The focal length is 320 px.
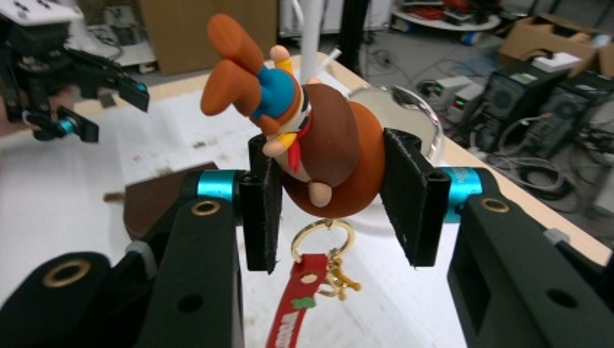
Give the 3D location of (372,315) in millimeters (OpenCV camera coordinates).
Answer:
(58, 125, 277)

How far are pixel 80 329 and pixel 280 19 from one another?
2.297 metres

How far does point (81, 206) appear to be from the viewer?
34.3 centimetres

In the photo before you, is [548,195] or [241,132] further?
[548,195]

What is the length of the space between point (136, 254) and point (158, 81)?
1.962 metres

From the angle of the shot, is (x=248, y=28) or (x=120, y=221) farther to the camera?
(x=248, y=28)

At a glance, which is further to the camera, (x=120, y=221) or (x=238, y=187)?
(x=120, y=221)

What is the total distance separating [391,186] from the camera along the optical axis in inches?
4.06

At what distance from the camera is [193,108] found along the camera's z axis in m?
0.493

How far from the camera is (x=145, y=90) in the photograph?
377 mm

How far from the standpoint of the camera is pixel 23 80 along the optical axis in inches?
12.11

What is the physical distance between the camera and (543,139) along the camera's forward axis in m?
1.443

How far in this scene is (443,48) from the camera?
2.445 metres

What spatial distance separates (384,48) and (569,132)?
1.356 meters

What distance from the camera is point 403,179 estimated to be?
0.093 m

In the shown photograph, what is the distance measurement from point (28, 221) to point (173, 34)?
1.661m

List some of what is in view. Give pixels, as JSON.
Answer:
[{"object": "red strap", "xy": [297, 308]}]

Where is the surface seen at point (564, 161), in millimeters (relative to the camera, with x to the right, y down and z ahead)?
(1231, -57, 1493)
